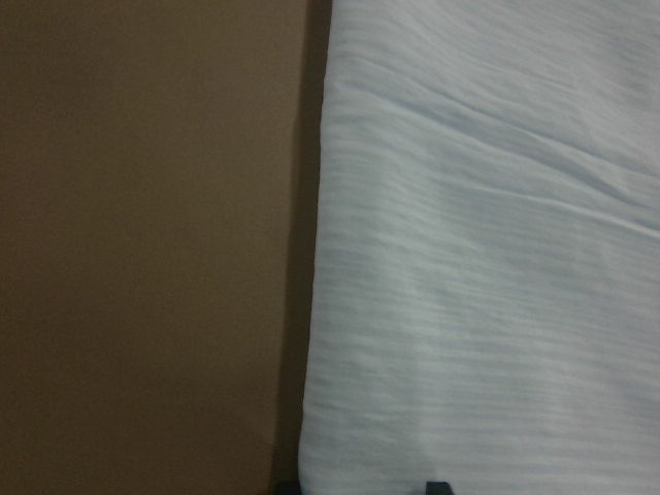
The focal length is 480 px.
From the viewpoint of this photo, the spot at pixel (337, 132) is 17 cm away.
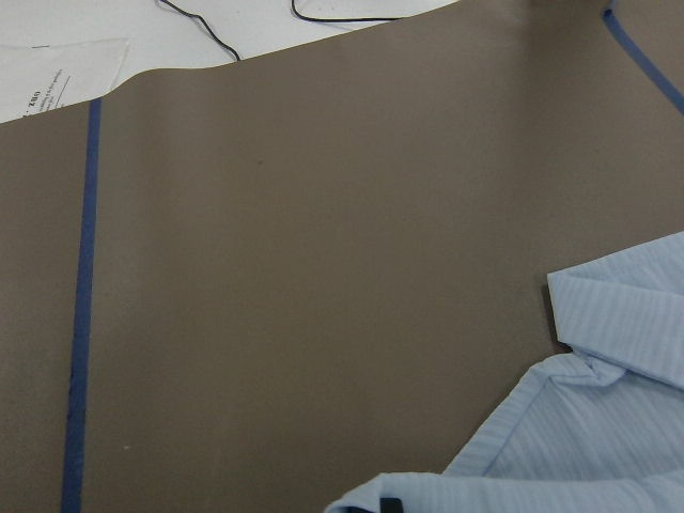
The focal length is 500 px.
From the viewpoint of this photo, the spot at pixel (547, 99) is 34 cm away.
